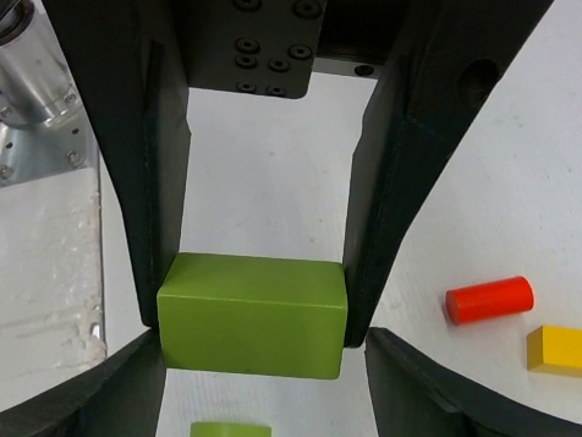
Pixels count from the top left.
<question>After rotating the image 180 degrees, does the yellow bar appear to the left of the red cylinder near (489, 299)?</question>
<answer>yes</answer>
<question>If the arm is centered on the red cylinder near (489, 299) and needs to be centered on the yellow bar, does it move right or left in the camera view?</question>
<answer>right</answer>
